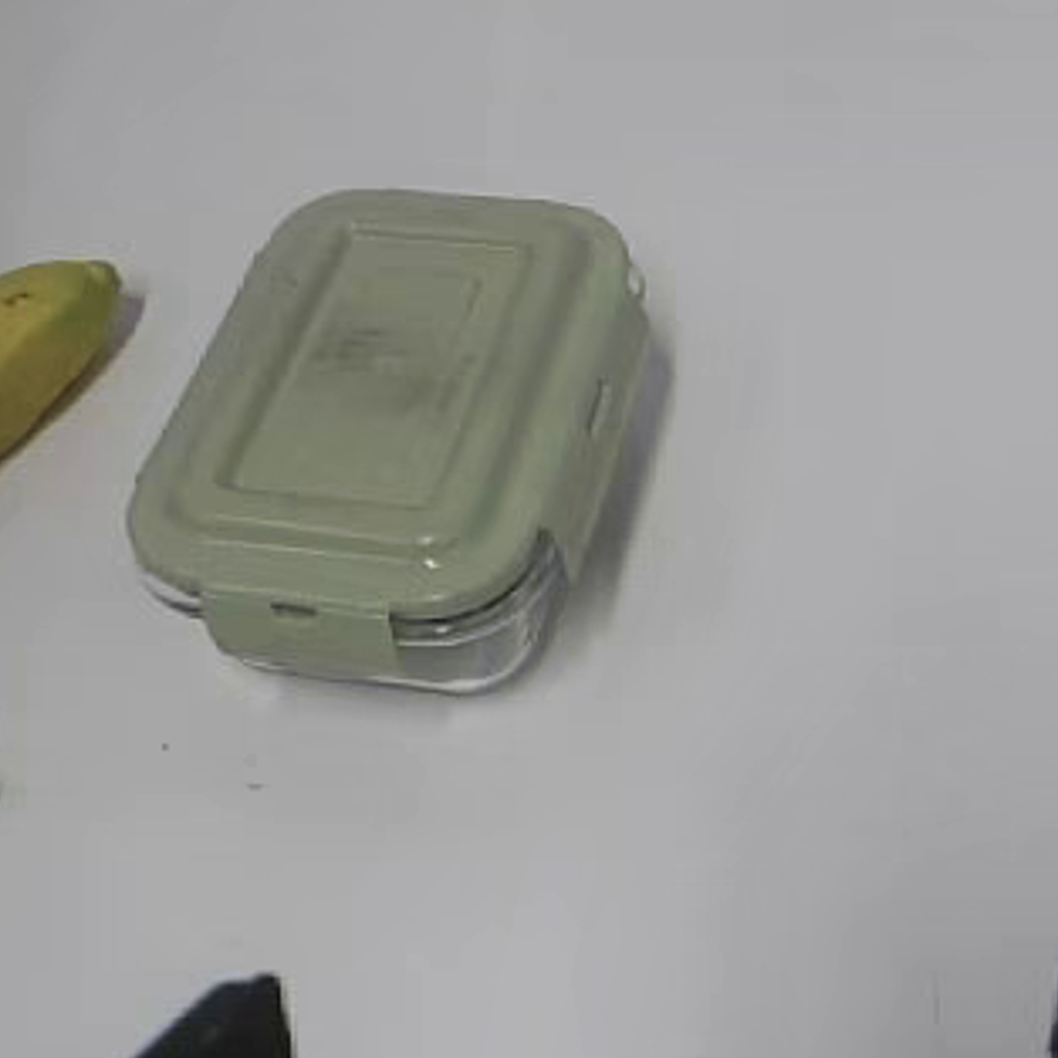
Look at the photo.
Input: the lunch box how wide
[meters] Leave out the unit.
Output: 0.108
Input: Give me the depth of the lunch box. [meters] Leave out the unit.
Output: 0.395
